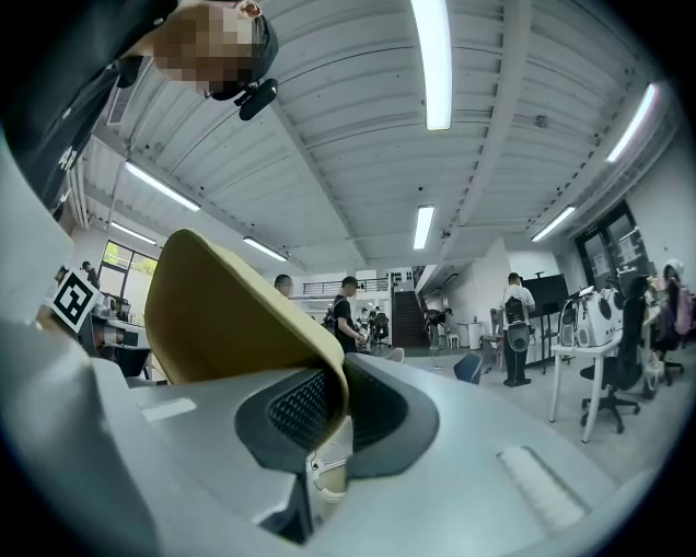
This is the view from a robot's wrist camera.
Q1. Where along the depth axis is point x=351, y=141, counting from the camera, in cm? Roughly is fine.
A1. Around 141 centimeters.

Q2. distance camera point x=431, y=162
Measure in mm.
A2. 1577 millimeters from the camera.

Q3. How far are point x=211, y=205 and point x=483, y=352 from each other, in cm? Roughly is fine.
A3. Somewhere around 624 centimeters.

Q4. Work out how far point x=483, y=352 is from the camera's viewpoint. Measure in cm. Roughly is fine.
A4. Estimated at 309 centimeters.

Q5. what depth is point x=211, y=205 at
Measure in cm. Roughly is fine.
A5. I'd estimate 212 centimeters.

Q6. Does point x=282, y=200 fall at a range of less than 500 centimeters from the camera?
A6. yes

